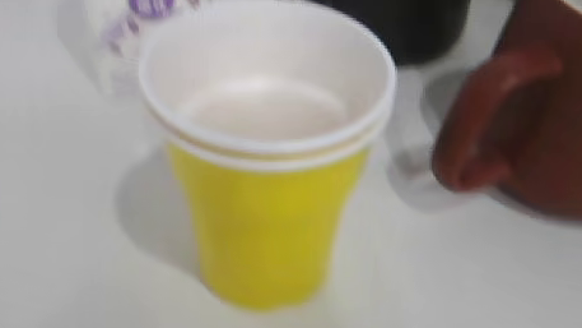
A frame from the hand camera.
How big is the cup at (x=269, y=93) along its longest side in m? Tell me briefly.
The maximum extent of the cup at (x=269, y=93) is roughly 0.089 m.
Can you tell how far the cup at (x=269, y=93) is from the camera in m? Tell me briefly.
The z-distance from the camera to the cup at (x=269, y=93) is 0.205 m.
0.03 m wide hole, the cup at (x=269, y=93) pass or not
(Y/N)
N
